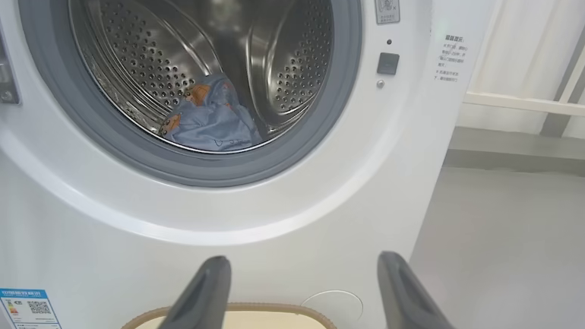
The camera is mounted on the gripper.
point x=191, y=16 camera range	64cm
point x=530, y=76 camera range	126cm
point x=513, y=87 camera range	128cm
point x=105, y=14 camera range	60cm
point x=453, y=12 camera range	35cm
